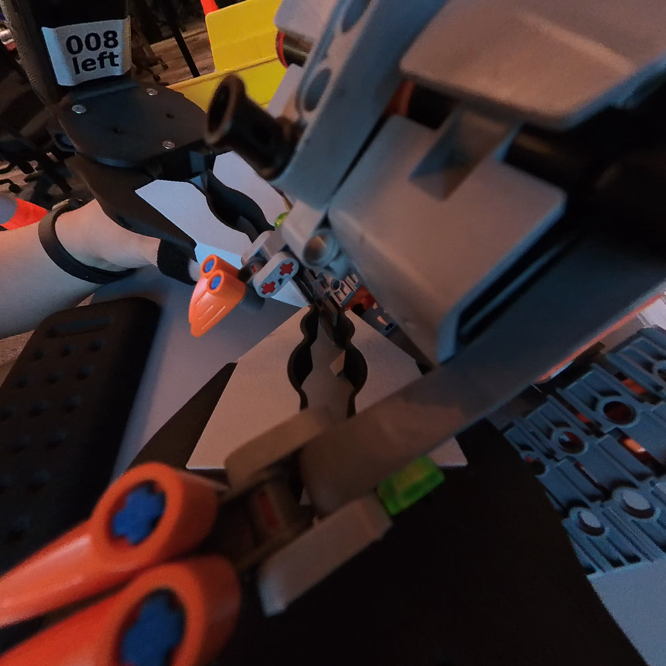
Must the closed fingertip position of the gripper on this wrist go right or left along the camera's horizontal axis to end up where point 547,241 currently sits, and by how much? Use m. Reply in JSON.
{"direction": "right", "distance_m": 0.027}

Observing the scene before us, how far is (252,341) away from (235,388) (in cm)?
11.7

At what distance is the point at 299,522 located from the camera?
51 millimetres

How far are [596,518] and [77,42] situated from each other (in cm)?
27.1

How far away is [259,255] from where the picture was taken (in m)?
0.12

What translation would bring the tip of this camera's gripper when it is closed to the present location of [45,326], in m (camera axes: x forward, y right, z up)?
(0.065, -0.222, -0.008)

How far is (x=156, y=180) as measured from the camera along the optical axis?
14.4 cm

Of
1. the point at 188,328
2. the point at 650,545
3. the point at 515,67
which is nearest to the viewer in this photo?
the point at 515,67

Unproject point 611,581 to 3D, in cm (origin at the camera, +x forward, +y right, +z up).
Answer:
(10.7, 10.6, -9.5)

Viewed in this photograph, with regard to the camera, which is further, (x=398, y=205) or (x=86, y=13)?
(x=86, y=13)

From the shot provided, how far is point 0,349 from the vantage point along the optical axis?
0.817ft

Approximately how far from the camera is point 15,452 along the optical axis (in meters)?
0.17

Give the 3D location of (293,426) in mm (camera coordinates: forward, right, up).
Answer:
(66, -9, -22)

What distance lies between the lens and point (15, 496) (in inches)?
5.92

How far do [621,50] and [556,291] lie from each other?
0.078 ft

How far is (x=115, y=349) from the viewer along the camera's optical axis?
0.19m

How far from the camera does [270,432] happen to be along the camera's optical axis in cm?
6.5

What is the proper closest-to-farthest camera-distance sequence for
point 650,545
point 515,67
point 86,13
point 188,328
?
point 515,67, point 650,545, point 86,13, point 188,328

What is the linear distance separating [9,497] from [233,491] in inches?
7.54

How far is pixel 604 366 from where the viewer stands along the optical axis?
0.08m

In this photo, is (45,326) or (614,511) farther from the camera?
(45,326)

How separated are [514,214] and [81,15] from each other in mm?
197

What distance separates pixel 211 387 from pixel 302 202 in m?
0.06

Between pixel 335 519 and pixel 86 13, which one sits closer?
pixel 335 519

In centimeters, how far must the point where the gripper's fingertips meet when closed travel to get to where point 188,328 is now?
12.8

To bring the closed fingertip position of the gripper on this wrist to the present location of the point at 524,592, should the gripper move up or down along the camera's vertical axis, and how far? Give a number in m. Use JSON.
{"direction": "down", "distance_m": 0.053}

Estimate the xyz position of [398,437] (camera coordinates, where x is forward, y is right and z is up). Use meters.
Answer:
(0.052, 0.012, -0.020)
